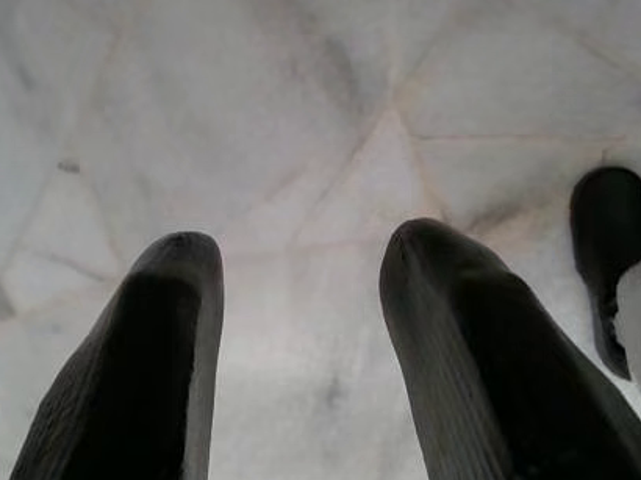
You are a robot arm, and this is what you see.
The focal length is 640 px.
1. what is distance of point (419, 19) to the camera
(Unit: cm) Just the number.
62.6
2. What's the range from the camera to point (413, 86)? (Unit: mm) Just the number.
639
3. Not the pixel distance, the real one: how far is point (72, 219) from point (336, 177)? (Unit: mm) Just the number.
350
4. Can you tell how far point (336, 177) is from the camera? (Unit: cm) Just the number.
67.5
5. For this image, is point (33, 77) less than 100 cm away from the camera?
Yes
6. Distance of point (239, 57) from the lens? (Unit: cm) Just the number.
67.7
